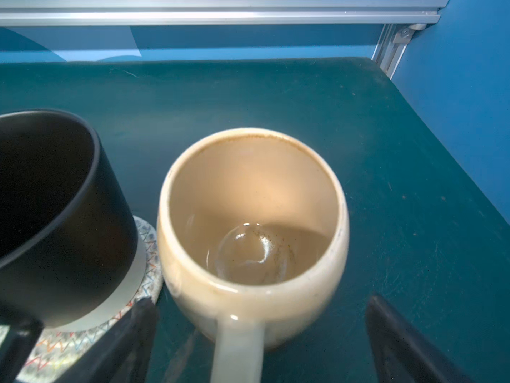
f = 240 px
Input: Distance, please: fingertips to the pale woven coaster @ (66, 345). Measure in millimeters.
Output: 138 mm
